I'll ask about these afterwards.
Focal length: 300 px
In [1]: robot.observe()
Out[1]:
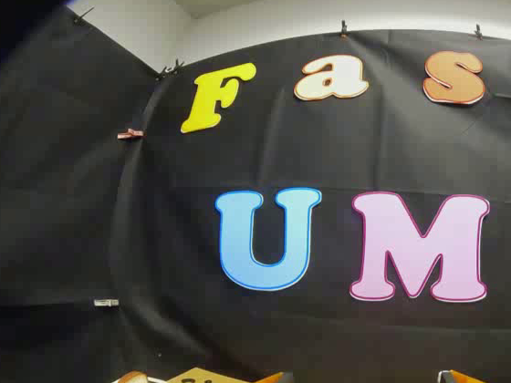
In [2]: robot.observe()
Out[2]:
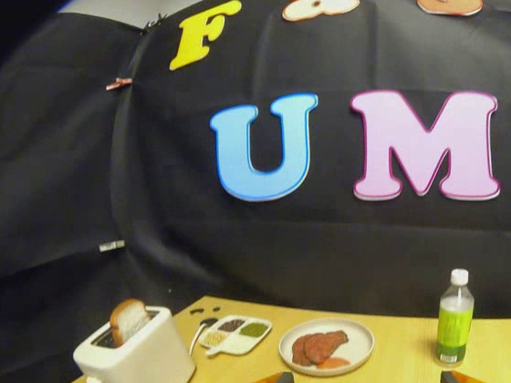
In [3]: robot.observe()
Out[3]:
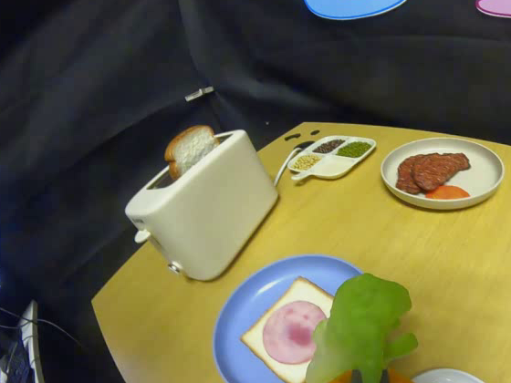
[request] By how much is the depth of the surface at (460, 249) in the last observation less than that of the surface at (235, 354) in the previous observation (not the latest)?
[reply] 25.4 cm
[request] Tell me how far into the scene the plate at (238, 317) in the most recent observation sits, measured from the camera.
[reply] ~33.0 cm
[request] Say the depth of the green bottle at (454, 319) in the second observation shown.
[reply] ~34.8 cm
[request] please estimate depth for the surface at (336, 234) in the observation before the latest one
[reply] ~71.4 cm
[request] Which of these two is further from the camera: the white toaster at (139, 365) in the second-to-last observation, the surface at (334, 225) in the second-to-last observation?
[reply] The surface at (334, 225) in the second-to-last observation
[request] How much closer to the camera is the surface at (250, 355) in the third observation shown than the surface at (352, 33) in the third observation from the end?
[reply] 64.7 cm
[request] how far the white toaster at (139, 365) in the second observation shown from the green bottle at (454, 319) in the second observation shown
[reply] ~51.0 cm
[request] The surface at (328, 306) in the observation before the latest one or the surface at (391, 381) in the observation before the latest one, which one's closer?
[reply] The surface at (391, 381) in the observation before the latest one
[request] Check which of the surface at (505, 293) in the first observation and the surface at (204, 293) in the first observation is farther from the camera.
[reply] The surface at (204, 293) in the first observation
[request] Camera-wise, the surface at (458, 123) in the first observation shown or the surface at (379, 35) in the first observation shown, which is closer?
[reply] The surface at (458, 123) in the first observation shown
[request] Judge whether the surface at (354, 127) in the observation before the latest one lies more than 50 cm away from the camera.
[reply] Yes
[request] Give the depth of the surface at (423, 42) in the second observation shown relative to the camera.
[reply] ~59.2 cm
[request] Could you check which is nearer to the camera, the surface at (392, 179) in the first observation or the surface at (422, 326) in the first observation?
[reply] The surface at (422, 326) in the first observation
